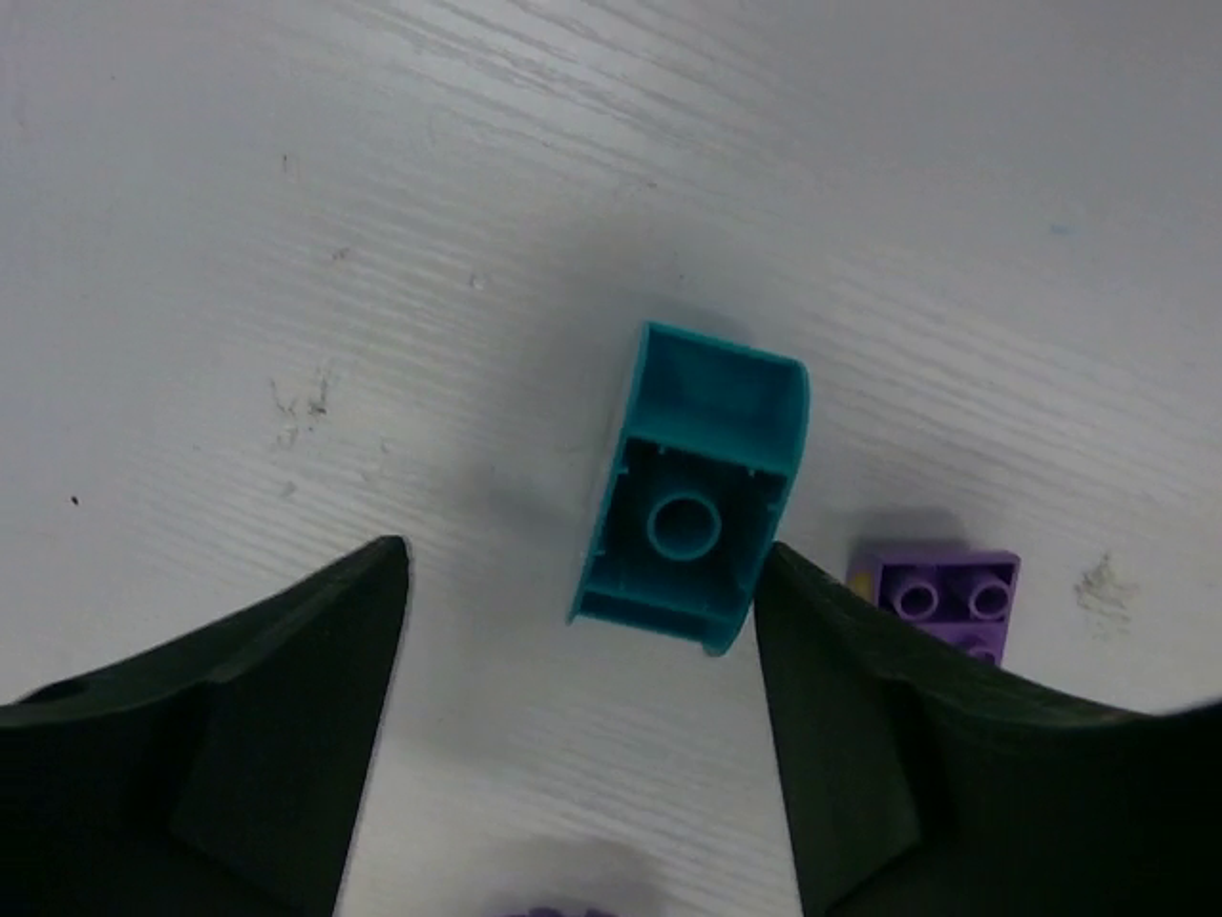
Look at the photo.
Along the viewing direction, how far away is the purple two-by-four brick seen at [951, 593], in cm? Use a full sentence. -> The purple two-by-four brick seen at [951, 593] sits 16.2 cm from the camera.
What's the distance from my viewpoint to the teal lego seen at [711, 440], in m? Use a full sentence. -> From where the picture was taken, the teal lego seen at [711, 440] is about 0.129 m away.
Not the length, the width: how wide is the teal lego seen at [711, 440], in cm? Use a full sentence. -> Side to side, the width of the teal lego seen at [711, 440] is about 3.1 cm.
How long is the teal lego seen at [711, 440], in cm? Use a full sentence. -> The overall length of the teal lego seen at [711, 440] works out to 5.7 cm.
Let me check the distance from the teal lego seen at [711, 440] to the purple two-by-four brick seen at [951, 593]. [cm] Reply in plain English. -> Straight-line distance, the teal lego seen at [711, 440] to the purple two-by-four brick seen at [951, 593]: 7.4 cm.
